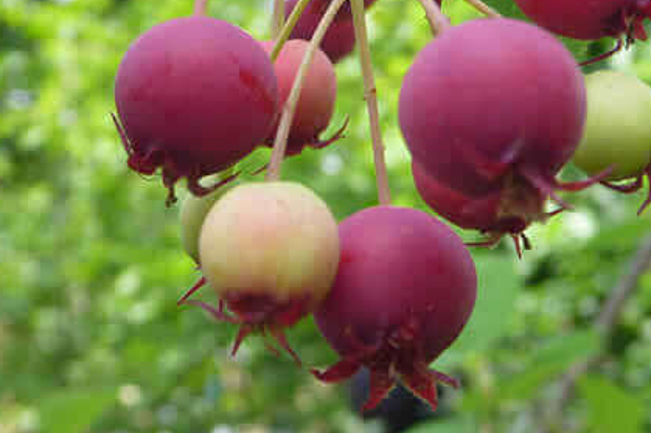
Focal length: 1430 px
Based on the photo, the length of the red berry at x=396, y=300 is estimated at 0.5 inches.
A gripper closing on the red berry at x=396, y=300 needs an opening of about 0.3 inches.
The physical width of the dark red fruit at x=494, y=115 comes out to 0.4 inches.
